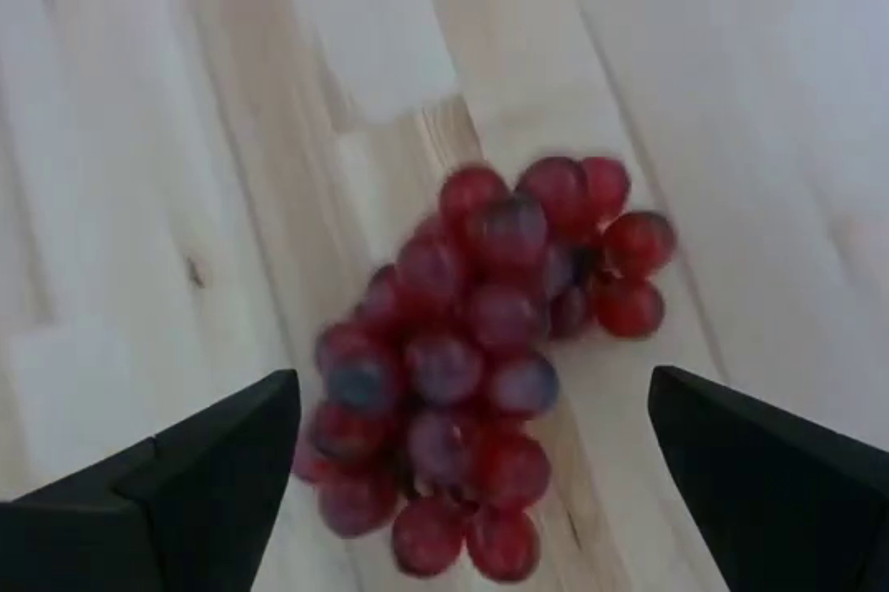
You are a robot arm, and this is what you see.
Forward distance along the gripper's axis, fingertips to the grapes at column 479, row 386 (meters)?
0.012 m

